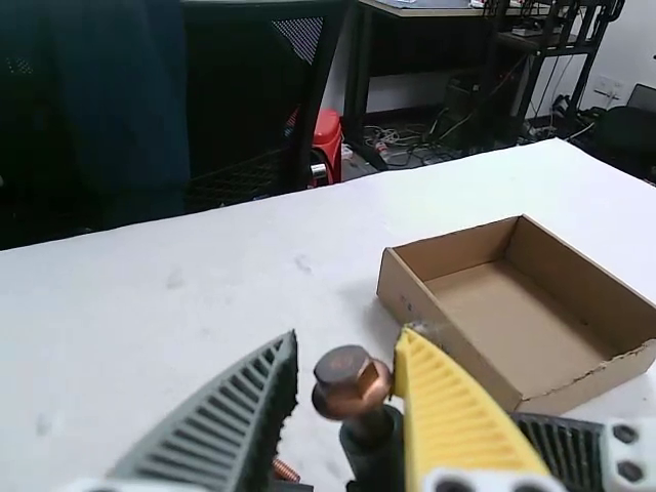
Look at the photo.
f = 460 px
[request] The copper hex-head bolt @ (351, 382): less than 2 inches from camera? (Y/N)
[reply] N.
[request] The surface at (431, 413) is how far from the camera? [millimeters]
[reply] 91 millimeters.
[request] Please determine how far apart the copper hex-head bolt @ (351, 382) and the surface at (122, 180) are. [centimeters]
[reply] 55.1 centimeters.
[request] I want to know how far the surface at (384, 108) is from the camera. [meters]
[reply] 2.538 meters.
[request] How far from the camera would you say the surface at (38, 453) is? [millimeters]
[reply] 294 millimeters.
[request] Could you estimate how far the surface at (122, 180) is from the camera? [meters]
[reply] 0.588 meters.
